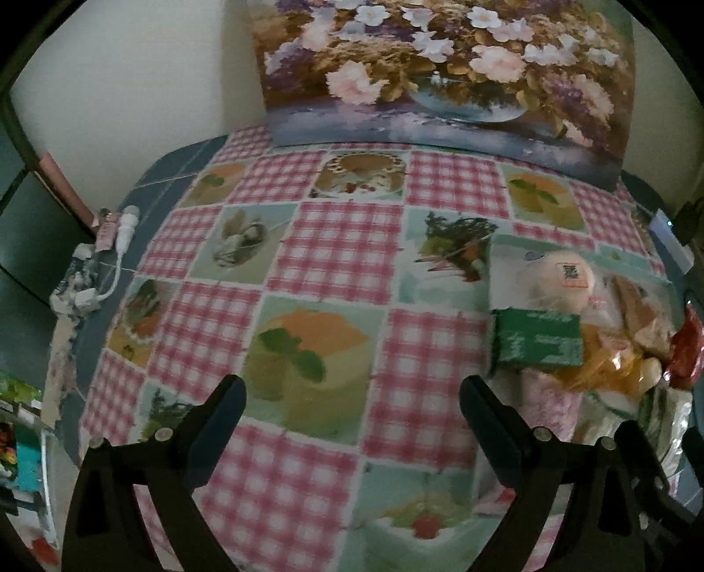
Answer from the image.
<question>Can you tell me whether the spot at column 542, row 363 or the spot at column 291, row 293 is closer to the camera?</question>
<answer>the spot at column 542, row 363</answer>
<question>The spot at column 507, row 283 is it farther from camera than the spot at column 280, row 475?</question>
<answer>yes</answer>
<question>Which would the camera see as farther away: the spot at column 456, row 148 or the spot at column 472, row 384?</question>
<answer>the spot at column 456, row 148</answer>
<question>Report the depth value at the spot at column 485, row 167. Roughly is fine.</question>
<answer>30 centimetres</answer>
